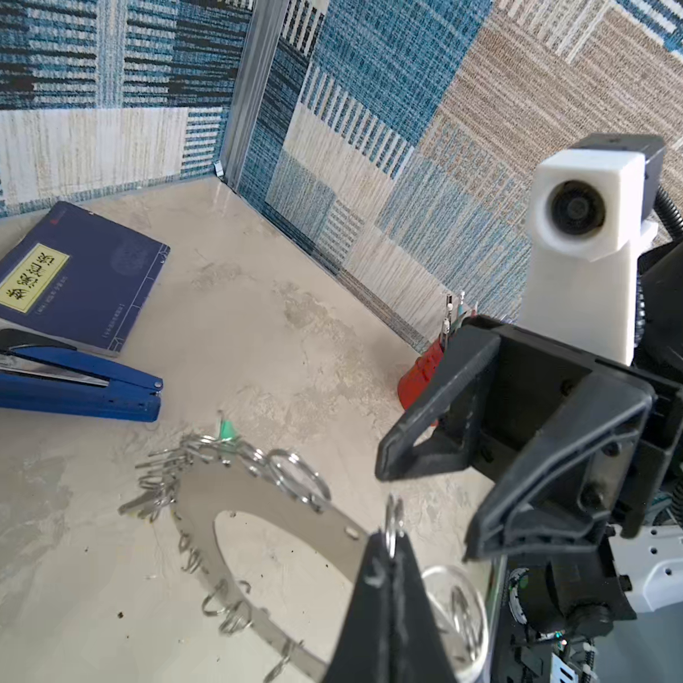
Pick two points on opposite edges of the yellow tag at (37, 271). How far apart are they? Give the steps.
Actual span ~ 8.2 cm
Opposite edges: (6, 305), (57, 251)
Apparent span = sqrt((57 - 6)**2 + (305 - 251)**2) = 74 px
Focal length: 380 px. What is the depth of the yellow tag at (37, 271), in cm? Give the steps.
Depth = focal length * actual span / apparent span = 380 * 8.2 / 74 = 42.1 cm
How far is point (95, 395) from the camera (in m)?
0.363
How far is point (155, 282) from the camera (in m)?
0.503
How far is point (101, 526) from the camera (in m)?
0.325
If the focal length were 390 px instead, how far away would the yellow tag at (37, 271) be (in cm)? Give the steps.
Depth = focal length * actual span / apparent span = 390 * 8.2 / 74 = 43.2 cm
